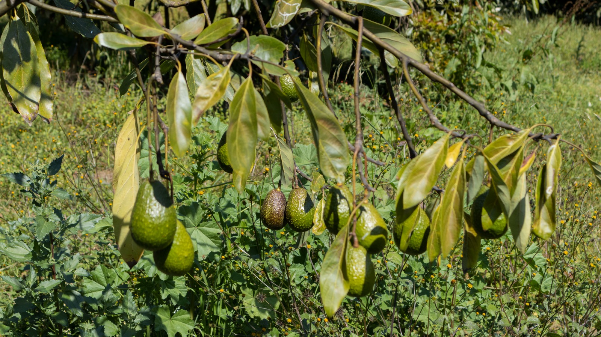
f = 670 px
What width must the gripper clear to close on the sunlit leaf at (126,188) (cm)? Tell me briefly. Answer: Looks like 3.7 cm.
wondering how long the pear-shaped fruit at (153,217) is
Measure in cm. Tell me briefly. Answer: 9.4 cm end to end.
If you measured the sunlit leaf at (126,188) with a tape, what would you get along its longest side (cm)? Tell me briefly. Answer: Approximately 23.8 cm.
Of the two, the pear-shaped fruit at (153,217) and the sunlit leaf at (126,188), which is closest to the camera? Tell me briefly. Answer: It looks like the pear-shaped fruit is nearer.
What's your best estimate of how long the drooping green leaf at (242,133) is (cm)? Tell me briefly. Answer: 15.4 cm or so.
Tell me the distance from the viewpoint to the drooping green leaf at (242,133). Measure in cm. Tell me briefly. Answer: Depth: 90.0 cm.
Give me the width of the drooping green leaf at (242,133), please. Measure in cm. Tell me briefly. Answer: My estimate is 3.9 cm.
